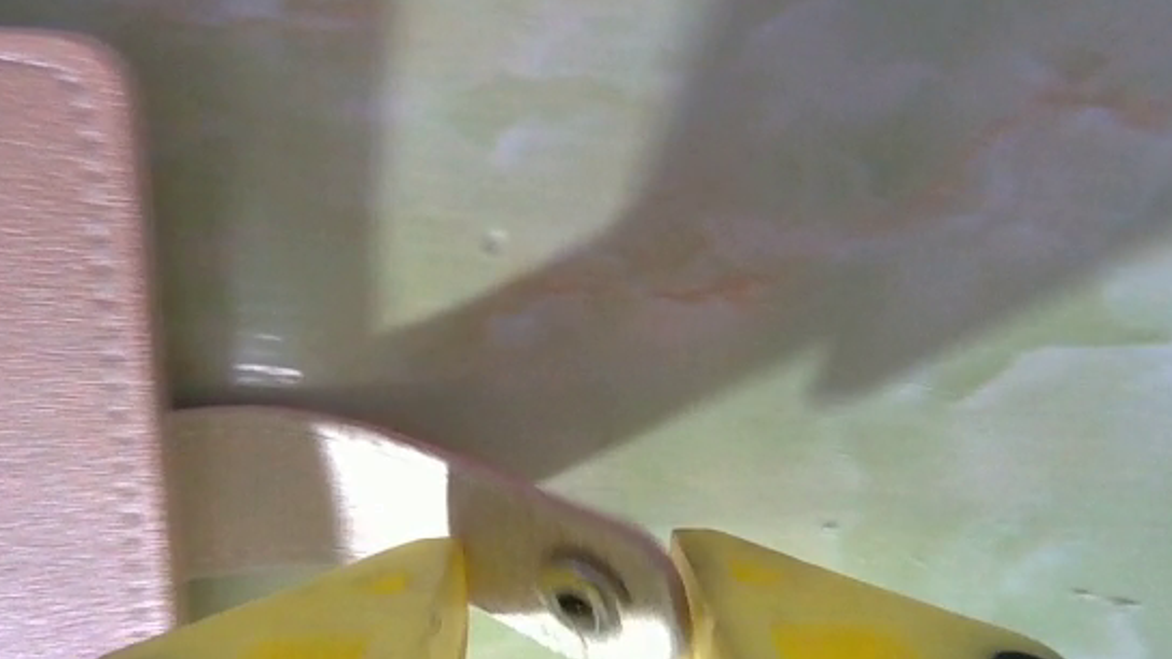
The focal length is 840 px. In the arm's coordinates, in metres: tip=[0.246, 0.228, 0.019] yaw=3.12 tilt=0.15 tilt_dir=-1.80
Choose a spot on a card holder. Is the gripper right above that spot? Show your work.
Card holder: pixel (14, 524)
Going straight down, the gripper lands at: (569, 575)
Gap right in the image ≈ -0.056 m
Gap up in the image ≈ 0.012 m
Image right, in the arm's axes = (cos(yaw), sin(yaw)) = (cos(3.12), sin(3.12)) = (-1.000, 0.022)
Image up, in the arm's axes = (-sin(yaw), cos(yaw)) = (-0.022, -1.000)
Move = gap right × image right + gap up × image up = -0.056 × (-1.000, 0.022) + 0.012 × (-0.022, -1.000) = (0.056, -0.013) m
Goal = tip + move = (0.246, 0.228) + (0.056, -0.013) = (0.302, 0.215) m
Distance to move = √(0.056² + (-0.013)²) = 0.057 m
Lined up (within 0.02 m)? 0.057 ≥ 0.02, so no
